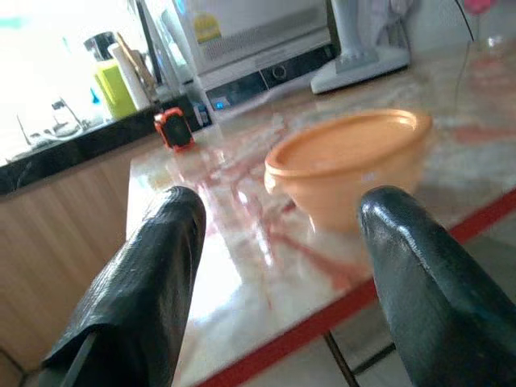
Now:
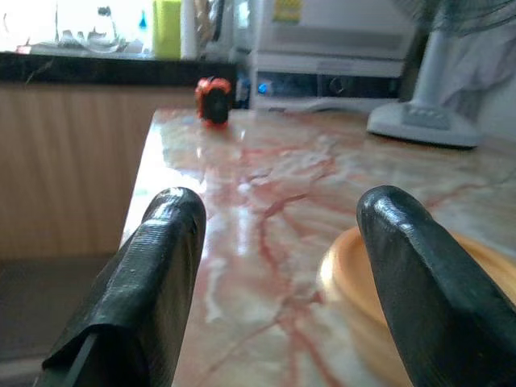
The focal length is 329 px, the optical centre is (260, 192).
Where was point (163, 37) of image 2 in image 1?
[115, 101]
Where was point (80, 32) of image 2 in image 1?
[46, 130]
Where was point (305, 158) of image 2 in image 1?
[264, 134]
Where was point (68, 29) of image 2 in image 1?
[35, 132]
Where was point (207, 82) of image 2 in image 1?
[161, 114]
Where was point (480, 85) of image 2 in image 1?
[398, 14]
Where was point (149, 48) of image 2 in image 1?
[109, 116]
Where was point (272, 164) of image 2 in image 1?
[236, 150]
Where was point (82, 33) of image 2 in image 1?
[48, 130]
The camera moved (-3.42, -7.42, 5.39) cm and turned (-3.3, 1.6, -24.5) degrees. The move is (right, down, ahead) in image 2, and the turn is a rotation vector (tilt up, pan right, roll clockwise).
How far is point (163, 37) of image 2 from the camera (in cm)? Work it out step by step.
Match in image 1: (115, 101)
Lens distortion: small
Corrected for the turn = (115, 101) rotated by (3.3, -1.6, 24.5) degrees = (158, 23)
Shift in y = 23 - 37 = -14 px
Pixels from centre = 23 - 192 = -169 px
Depth = (focal length * move down - pixels from centre * move ahead) / shift = (329 * (-7.42) - (-169) * 5.39) / (-14) = (-2441.18 - (-910.91)) / (-14) = -1530.27 / (-14) = 109.3 cm
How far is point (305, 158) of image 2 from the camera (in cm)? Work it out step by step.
Match in image 1: (264, 134)
Lens distortion: small
Corrected for the turn = (264, 134) rotated by (3.3, -1.6, 24.5) degrees = (283, 120)
Shift in y = 120 - 158 = -38 px
Pixels from centre = 120 - 192 = -72 px
Depth = (focal length * move down - pixels from centre * move ahead) / shift = (329 * (-7.42) - (-72) * 5.39) / (-38) = (-2441.18 - (-388.08)) / (-38) = -2053.1 / (-38) = 54.0 cm
